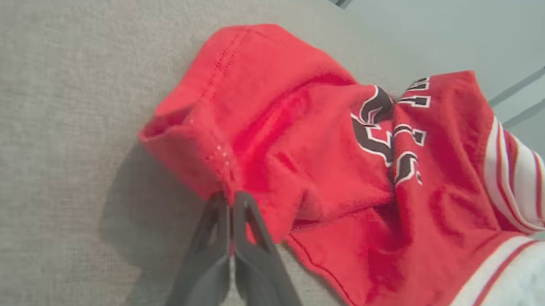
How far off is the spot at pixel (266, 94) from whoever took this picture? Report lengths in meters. about 0.184 m
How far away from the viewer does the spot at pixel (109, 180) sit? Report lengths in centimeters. about 14.5 cm
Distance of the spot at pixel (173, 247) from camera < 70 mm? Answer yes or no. no
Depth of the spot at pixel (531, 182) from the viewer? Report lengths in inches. about 10.8 in
